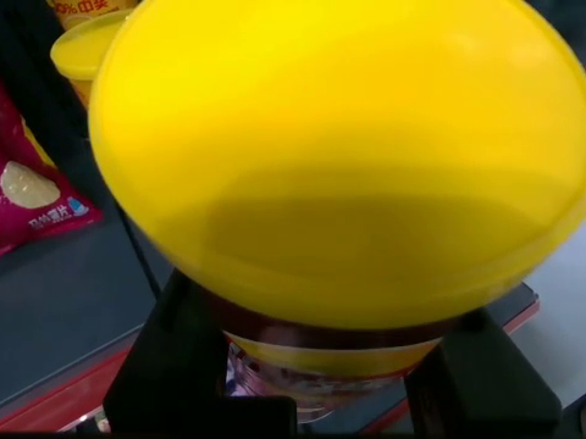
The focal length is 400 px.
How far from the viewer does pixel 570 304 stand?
126.4cm

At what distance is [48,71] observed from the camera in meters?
0.418

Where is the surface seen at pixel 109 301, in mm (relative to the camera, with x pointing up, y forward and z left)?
(-71, 338, 159)

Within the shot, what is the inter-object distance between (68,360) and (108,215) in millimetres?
153

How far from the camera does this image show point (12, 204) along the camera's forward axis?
353mm

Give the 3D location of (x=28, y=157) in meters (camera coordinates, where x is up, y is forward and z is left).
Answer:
(0.063, 0.393, 0.268)

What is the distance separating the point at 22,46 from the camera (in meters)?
0.396

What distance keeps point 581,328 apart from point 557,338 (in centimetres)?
8.3

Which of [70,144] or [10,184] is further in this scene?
[70,144]

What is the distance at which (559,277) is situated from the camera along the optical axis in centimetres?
130.8

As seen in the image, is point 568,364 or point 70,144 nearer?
point 70,144

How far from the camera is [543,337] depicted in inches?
47.74

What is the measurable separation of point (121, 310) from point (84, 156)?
0.235m

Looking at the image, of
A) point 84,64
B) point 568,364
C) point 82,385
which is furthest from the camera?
point 568,364

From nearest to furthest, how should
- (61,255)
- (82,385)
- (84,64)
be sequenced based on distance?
(84,64) < (82,385) < (61,255)

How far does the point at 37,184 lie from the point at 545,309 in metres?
1.385

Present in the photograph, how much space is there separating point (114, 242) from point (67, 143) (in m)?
0.173

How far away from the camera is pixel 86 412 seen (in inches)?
12.06

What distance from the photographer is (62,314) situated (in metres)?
0.334

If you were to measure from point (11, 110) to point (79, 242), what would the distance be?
0.152 meters

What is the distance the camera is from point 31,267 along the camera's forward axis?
0.370 m

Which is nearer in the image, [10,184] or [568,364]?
[10,184]

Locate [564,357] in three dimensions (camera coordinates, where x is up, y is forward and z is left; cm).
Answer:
(-40.0, 117.9, -78.1)
